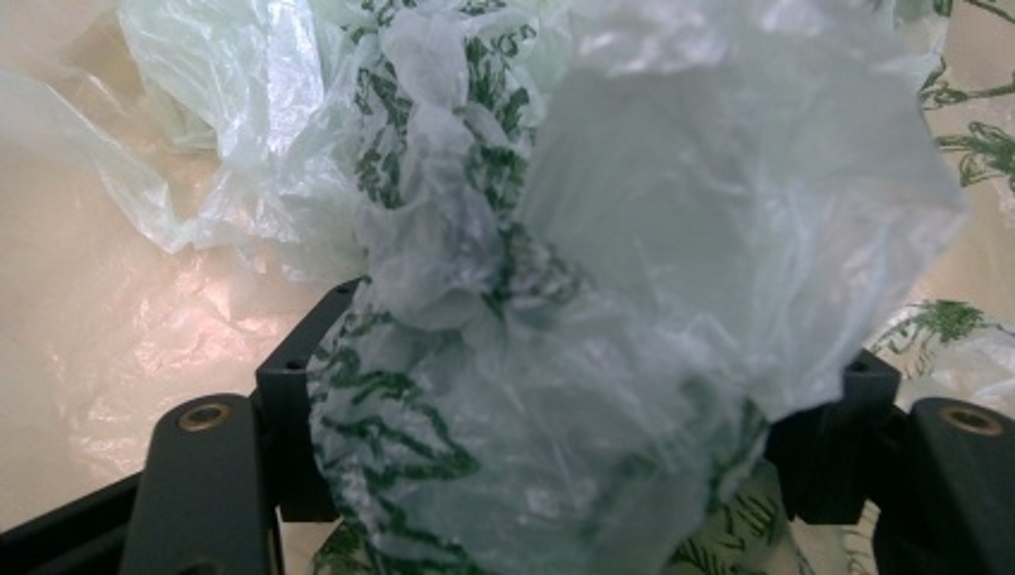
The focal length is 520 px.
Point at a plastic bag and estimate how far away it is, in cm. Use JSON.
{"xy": [604, 317], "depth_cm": 6.0}
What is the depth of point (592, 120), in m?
0.063
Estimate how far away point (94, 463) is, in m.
0.104
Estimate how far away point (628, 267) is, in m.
0.061
